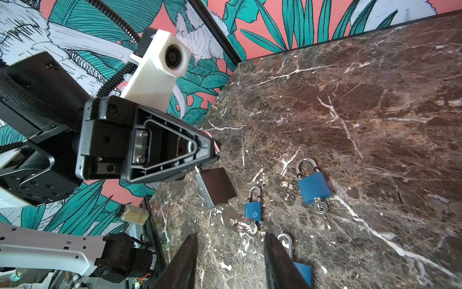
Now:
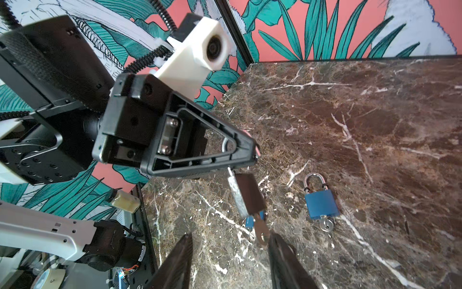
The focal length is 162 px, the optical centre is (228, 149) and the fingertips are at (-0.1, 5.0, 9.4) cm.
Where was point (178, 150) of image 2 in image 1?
[151, 158]
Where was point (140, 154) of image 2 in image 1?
[119, 166]
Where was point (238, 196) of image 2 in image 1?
[205, 192]
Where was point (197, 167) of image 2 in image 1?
[167, 170]
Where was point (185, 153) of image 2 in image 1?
[159, 159]
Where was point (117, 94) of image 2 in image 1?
[87, 118]
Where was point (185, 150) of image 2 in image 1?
[159, 157]
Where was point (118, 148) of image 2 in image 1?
[98, 164]
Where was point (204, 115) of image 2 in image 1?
[167, 123]
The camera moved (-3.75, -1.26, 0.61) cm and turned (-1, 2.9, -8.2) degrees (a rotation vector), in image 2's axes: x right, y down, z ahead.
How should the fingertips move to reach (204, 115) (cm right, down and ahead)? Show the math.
Match in image 1: (167, 123)
Lens distortion: small
Without the rotation = (167, 123) rotated by (1, -2.9, 8.2) degrees = (162, 110)
Disparity in x = 162 - 204 = -42 px
Pixels from centre = 162 - 228 = -66 px
Depth = (focal length · move right - pixels from centre · move ahead) / disparity = (162 · (-3.75) - (-66) · 0.61) / (-42) = (-607.5 - (-40.26)) / (-42) = -567.24 / (-42) = 13.5 cm
Right of the camera ≈ -2.1 cm
Down from the camera ≈ -2.6 cm
Offset = (right, down, depth) - fingertips = (-2.1, -2.6, 13.5) - (-0.1, 5.0, 9.4) = (-2.0, -7.6, 4.1) cm
Would closing now pinch that exact spot? no
